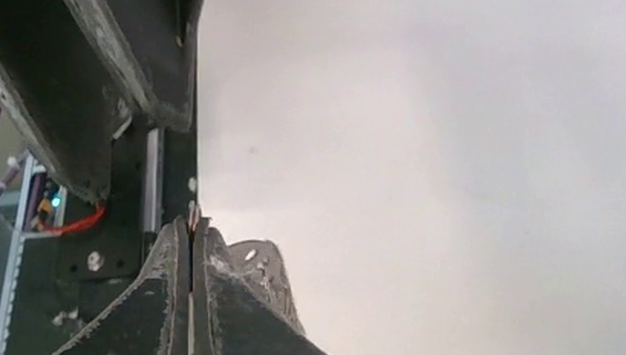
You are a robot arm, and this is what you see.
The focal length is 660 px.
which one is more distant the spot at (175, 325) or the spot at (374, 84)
The spot at (374, 84)
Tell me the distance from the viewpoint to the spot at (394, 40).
About 655mm
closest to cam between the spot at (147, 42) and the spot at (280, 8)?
The spot at (147, 42)
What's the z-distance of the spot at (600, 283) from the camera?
About 508mm
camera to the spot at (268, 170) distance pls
About 577mm
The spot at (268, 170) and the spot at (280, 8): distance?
About 205mm
